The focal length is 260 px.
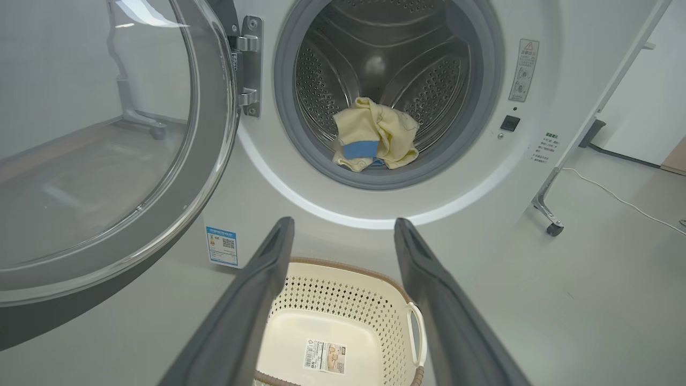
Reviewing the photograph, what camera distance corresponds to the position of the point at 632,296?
87.4 cm

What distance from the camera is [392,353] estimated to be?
19.50 inches

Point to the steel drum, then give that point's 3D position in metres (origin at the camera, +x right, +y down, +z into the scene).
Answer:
(375, 59), at (0.088, -0.390, 0.694)

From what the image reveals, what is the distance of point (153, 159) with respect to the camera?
283 mm

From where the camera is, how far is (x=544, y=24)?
0.32 m

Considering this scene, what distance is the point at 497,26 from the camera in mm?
332

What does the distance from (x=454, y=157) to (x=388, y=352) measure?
39.0cm

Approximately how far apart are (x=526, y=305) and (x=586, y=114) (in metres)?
0.60

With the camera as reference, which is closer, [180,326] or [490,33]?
[490,33]

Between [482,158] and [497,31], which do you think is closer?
[497,31]

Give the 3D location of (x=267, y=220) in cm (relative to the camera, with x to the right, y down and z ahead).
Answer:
(-15.1, 3.1, 52.2)

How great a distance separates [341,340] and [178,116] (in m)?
0.50

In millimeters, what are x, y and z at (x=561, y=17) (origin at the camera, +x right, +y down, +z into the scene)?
(270, -231, 305)

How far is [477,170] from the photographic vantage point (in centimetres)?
44.1

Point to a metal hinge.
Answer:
(248,65)

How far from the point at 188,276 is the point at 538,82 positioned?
767mm

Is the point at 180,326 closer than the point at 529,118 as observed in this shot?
No

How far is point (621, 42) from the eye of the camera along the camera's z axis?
309mm

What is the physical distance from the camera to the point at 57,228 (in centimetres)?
21.3
